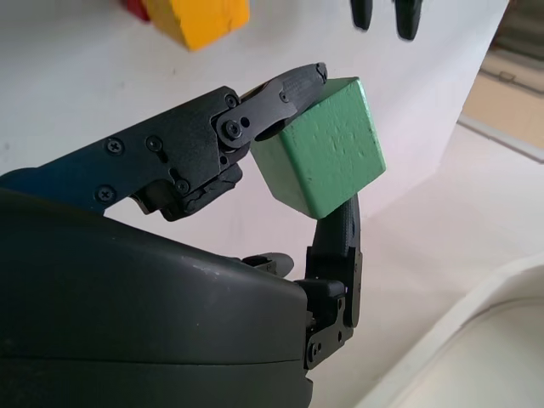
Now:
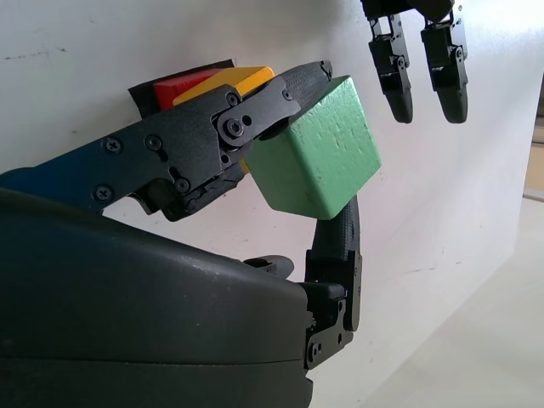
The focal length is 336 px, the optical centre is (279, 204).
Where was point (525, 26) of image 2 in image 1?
out of view
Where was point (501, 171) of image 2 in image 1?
[444, 94]
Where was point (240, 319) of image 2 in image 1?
on the gripper
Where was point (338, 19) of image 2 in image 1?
out of view
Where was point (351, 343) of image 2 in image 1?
[279, 226]
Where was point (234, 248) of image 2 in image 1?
hidden
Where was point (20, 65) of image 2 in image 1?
out of view
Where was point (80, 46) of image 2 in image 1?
out of view
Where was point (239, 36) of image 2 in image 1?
out of view
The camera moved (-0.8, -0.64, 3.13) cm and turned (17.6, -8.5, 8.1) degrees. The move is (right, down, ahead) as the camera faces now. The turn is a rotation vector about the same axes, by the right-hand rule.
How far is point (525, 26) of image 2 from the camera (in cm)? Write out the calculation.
Match in image 1: out of view, so can't triangulate
Estimated depth ≈ 50.0 cm
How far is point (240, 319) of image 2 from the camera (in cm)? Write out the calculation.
Match in image 1: it moves with the camera, so can't triangulate
Estimated depth ≈ 7.3 cm
